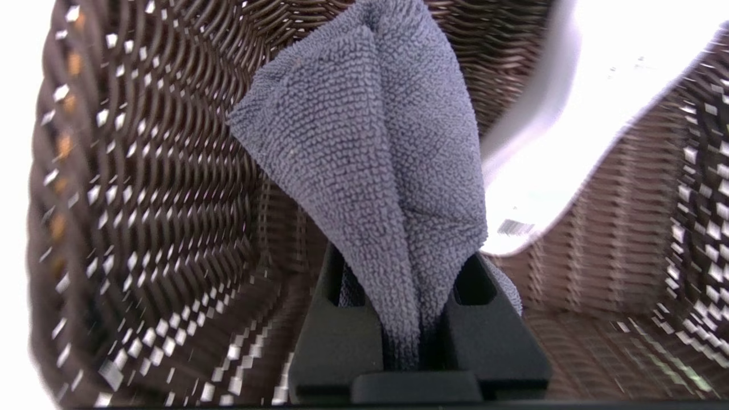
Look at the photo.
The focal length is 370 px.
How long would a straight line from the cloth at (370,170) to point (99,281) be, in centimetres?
About 9.3 cm apart.

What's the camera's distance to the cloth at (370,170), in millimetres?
74 mm, roughly.

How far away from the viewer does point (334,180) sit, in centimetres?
Maybe 7.6 cm.

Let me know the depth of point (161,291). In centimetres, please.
About 13.3 cm.

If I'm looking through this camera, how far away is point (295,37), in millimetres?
Its depth is about 199 mm.

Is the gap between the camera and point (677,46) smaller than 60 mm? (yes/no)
No.

